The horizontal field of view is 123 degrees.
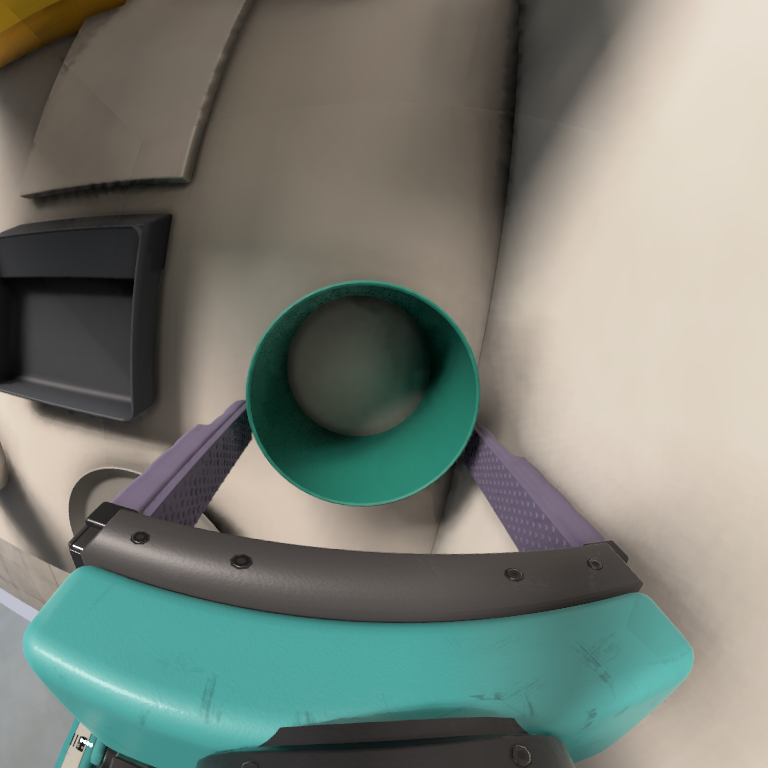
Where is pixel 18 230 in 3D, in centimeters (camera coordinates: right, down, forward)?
(-28.6, -12.0, 15.6)

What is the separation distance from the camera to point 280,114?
0.623 feet

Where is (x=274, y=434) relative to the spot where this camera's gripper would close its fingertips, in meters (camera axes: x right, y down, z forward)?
(-0.044, -0.002, -0.025)

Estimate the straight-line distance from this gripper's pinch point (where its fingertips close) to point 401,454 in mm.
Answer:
29

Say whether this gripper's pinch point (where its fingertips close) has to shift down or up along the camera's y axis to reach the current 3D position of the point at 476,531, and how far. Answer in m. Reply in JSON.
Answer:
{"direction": "down", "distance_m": 0.065}

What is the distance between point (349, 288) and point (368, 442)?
11.5 cm

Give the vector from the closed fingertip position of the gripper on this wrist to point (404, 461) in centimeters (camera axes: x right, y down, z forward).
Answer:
(2.5, 1.6, -0.1)

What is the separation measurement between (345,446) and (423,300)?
0.119 meters

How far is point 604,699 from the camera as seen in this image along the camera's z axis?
0.113 feet

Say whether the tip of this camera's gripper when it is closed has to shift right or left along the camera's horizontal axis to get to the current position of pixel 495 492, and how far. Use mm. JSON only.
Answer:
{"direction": "right", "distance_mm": 66}

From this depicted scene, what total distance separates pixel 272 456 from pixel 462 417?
0.320 feet

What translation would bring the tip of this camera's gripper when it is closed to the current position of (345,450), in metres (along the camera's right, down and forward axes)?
(-0.011, 0.014, 0.022)

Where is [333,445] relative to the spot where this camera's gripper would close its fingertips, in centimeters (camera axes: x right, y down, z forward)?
(-1.9, 1.1, 2.3)

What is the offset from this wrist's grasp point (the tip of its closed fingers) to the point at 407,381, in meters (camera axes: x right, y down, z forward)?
(0.029, -0.030, 0.039)

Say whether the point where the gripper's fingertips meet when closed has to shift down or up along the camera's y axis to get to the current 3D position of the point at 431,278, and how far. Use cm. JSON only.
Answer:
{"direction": "up", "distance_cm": 9.9}

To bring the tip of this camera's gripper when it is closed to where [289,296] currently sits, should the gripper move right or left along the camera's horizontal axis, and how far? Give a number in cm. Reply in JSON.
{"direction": "left", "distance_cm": 4.8}

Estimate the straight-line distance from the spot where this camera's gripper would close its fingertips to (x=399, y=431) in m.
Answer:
0.043

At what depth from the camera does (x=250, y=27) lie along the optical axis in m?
0.164

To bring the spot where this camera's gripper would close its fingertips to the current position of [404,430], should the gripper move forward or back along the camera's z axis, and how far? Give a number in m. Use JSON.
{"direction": "forward", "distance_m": 0.032}

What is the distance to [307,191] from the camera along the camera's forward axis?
20.7 cm
